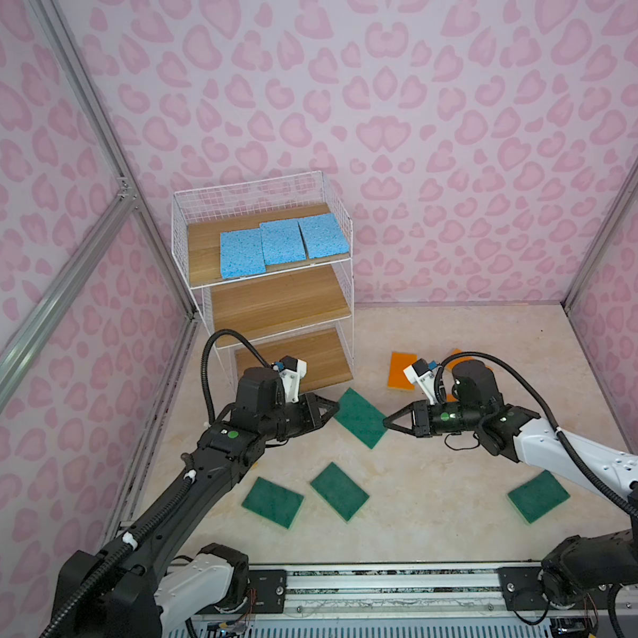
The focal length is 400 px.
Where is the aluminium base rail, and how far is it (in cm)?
(301, 602), 73.8 cm
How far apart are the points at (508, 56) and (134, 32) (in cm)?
71.3
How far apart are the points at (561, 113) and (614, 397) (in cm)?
72.0
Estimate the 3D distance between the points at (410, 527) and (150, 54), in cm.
107.5
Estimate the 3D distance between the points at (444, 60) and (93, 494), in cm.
114.3
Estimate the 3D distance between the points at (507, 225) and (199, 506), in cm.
96.9
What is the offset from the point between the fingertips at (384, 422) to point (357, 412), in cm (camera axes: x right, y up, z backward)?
-5.3, 1.8, -0.7
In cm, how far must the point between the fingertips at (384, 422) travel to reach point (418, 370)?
12.4
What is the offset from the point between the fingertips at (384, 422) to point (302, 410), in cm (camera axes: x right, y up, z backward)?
-15.0, 3.7, 7.5
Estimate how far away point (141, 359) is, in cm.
103.7
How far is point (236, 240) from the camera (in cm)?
74.9
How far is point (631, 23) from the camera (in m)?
0.74
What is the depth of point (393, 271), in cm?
117.5
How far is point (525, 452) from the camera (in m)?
0.60
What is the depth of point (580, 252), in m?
1.13
